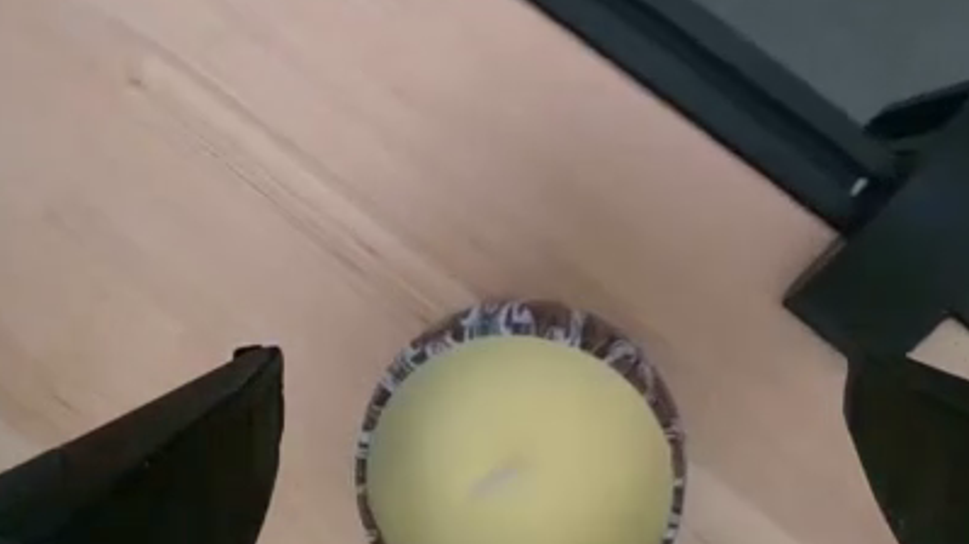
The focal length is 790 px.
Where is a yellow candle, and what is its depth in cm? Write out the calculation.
Location: (518, 482)
Endpoints: (355, 471), (683, 471)
Size in the image = 683 − 355 = 328 px
Actual size ≈ 6.0 cm
Distance from the camera = focal length × actual size / size in the image = 790 × 6.0 / 328 = 14.5 cm
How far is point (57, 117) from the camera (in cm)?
18.2
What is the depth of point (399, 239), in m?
0.177
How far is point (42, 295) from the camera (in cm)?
18.5
